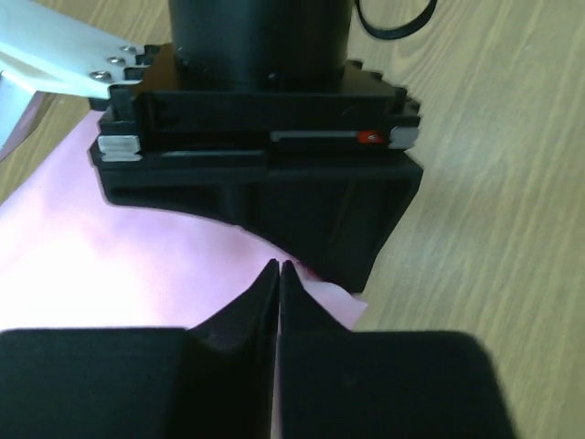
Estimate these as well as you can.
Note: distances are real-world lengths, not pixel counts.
- Measure the spot at 106,66 to the spot at 358,113, straight line. A rough figure will do.
- roughly 0.08 m
- Camera-to-spot at 154,204 range? A rough figure will do.
- roughly 0.11 m
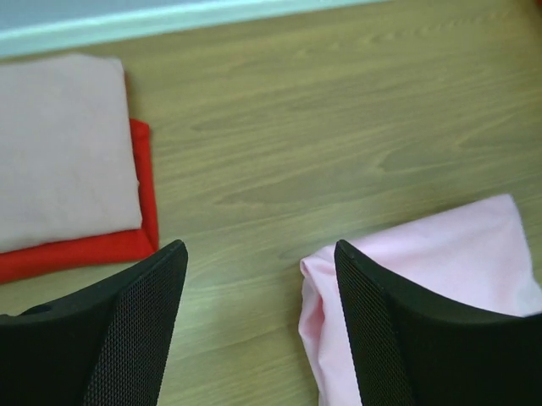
- Measure the spot at 222,255 to the spot at 76,246, straight line. A rough figure will do.
- roughly 0.13 m
- Camera-to-spot at 380,370 range? A rough figure will do.
- roughly 0.09 m
